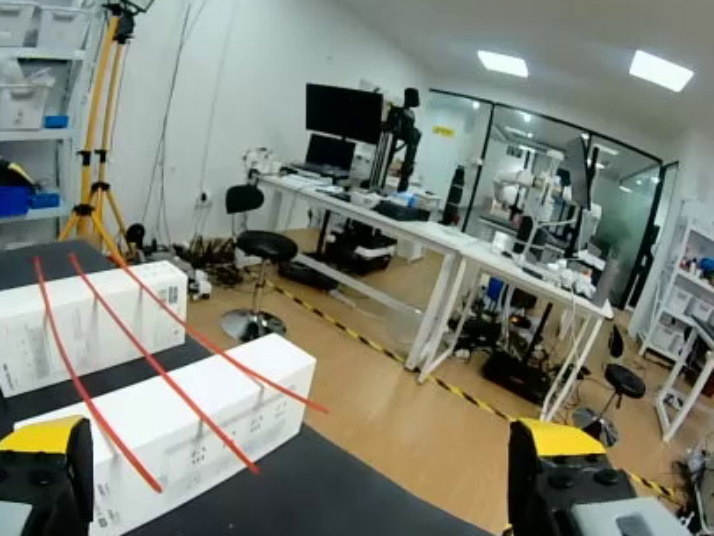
Which is closer to the camera if you compare pixel (303, 48) and pixel (454, 239)?
a) pixel (454, 239)
b) pixel (303, 48)
a)
What's the spatial distance between pixel (454, 239) and pixel (303, 48)?
a) 5.06 m
b) 2.61 m
b)
What's the camera-distance offset of pixel (259, 104) beyond pixel (477, 369)?
a) 0.84 m
b) 1.26 m
c) 0.56 m
a)
